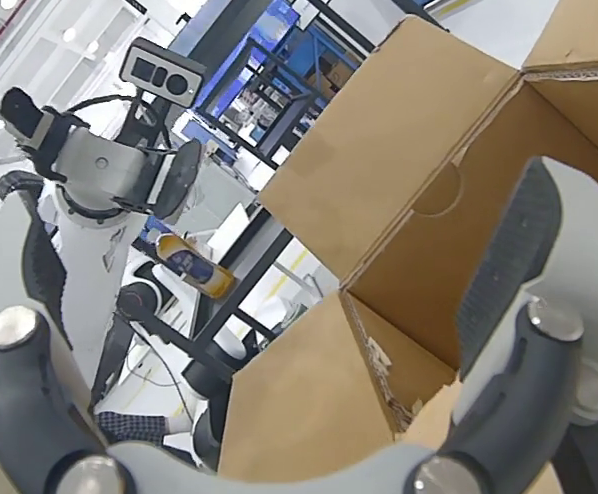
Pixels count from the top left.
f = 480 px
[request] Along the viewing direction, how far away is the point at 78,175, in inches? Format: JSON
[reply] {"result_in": 13.2}
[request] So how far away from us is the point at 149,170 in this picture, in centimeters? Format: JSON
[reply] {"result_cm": 33.6}
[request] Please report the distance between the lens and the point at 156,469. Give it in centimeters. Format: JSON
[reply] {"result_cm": 6.9}
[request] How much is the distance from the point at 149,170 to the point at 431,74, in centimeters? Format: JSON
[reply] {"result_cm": 24.6}
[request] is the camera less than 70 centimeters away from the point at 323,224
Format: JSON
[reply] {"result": true}
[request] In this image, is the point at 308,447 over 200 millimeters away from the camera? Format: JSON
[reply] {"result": true}
